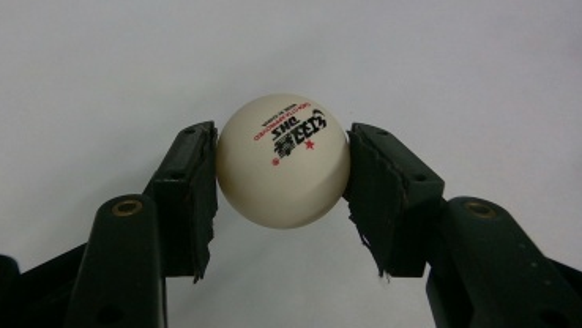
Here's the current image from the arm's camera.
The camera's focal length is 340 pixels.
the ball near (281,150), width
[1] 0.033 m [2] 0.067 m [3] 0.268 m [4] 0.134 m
1
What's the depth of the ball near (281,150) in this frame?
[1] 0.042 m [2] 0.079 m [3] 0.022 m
2
